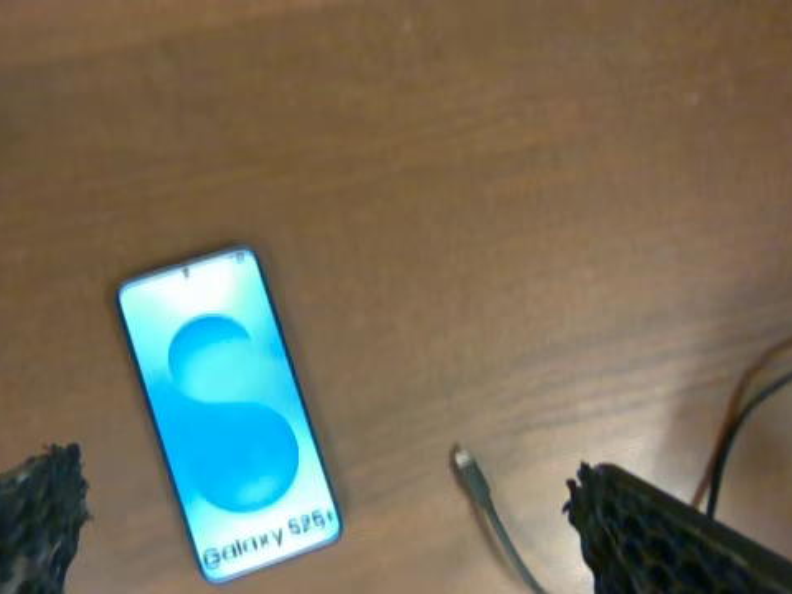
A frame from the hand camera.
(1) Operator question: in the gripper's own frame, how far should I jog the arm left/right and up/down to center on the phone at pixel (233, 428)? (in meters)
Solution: You'd move 0.054m left and 0.110m down.
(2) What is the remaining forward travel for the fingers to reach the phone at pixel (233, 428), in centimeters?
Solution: About 14.8cm along the axis.
